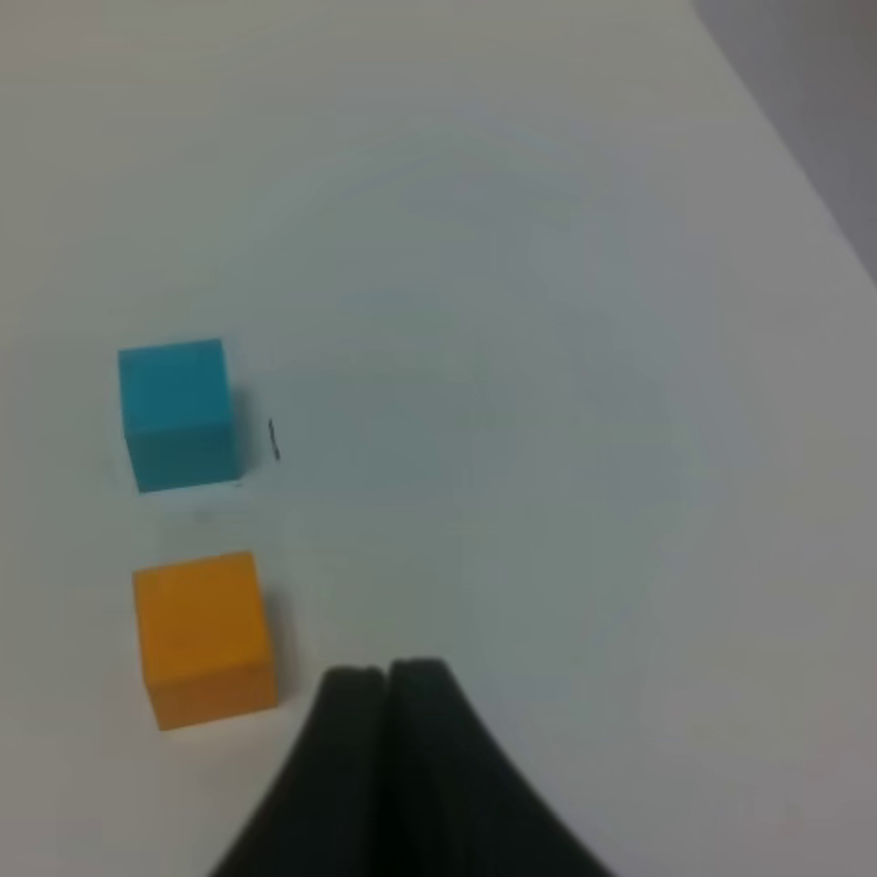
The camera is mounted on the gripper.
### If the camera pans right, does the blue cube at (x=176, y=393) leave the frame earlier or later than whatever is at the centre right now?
earlier

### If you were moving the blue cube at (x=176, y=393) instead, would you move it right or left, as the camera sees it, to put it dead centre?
right

